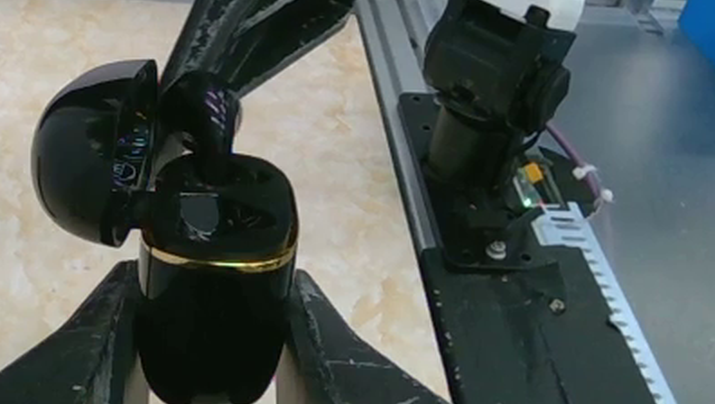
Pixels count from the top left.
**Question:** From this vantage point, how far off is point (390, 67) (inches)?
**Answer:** 28.5 inches

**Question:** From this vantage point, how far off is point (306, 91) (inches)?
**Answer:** 26.7 inches

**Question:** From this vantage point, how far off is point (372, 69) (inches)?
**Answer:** 28.4 inches

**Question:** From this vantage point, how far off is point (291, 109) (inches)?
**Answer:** 25.7 inches

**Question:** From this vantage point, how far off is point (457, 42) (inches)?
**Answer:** 20.4 inches

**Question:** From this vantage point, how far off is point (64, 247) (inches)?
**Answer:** 19.4 inches

